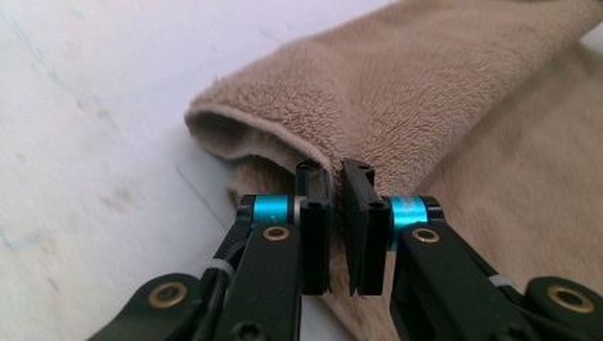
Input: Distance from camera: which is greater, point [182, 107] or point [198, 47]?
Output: point [198, 47]
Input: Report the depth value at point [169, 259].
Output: 12.7 centimeters
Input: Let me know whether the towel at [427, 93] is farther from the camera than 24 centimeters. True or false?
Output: false
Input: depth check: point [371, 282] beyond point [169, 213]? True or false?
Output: false
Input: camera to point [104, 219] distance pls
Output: 13.3 centimeters
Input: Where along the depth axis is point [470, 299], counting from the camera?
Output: 5.2 centimeters
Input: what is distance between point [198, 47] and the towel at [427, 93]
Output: 15.1 centimeters
